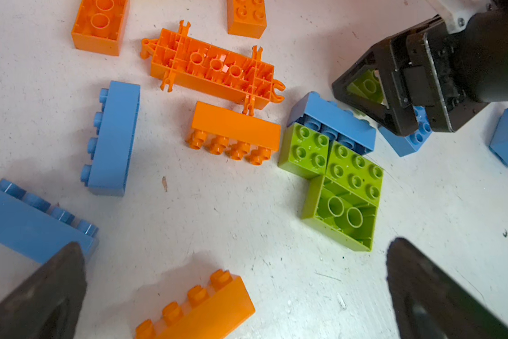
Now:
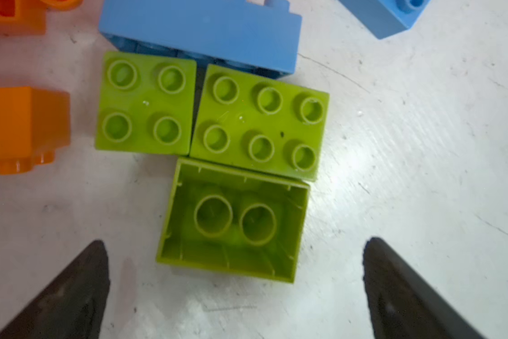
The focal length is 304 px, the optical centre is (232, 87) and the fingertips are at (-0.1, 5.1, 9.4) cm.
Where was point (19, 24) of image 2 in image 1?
[265, 102]
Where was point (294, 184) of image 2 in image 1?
[371, 203]
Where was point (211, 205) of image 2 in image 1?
[334, 201]
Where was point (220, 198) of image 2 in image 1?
[339, 199]
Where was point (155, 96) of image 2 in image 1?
[314, 145]
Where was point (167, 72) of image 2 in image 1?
[320, 137]
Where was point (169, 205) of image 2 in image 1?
[318, 195]
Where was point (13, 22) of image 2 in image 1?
[269, 101]
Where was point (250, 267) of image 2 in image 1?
[352, 236]
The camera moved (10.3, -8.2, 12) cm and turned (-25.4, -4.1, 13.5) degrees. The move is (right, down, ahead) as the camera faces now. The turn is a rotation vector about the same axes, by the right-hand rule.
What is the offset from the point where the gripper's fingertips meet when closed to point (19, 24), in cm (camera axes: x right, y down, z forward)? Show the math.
Same point in image 1: (265, 102)
Lens distortion: small
Corrected for the turn = (265, 102) rotated by (25.4, 4.1, -13.5) degrees = (277, -51)
Shift in x = 277 − 19 = 258 px
Pixels from centre = 277 − 232 = 45 px
Depth = (focal length × move right − pixels from centre × move ahead) ÷ shift = (304 × 10.3 − 45 × 12) ÷ 258 = (3131.2 − 540) ÷ 258 = 2591.2 ÷ 258 = 10.0 cm
Right of the camera = (x − centre x) × depth ÷ focal length = (19 − 232) × 10.0 ÷ 304 = -7.0 cm
Down from the camera = (y − centre y) × depth ÷ focal length = (24 − 87) × 10.0 ÷ 304 = -2.1 cm
From the fingertips = (right, down, depth) − fingertips = (-7.0, -2.1, 10.0) − (-0.1, 5.1, 9.4) = (-6.9, -7.2, 0.6) cm
Between the fingers? no
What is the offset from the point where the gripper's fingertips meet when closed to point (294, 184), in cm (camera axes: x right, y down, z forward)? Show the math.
Same point in image 1: (371, 203)
Lens distortion: small
Corrected for the turn = (371, 203) rotated by (25.4, 4.1, -13.5) degrees = (399, 28)
Shift in y = 28 − 184 = -156 px
Pixels from centre = 28 − 87 = -59 px
Depth = (focal length × move down − pixels from centre × move ahead) ÷ shift = (304 × (-8.2) − (-59) × 12) ÷ (-156) = (-2492.8 − (-708)) ÷ (-156) = -1784.8 ÷ (-156) = 11.4 cm
Right of the camera ≈ 2.3 cm
Down from the camera ≈ 3.4 cm
From the fingertips = (right, down, depth) − fingertips = (2.3, 3.4, 11.4) − (-0.1, 5.1, 9.4) = (2.4, -1.7, 2.0) cm
Between the fingers? no
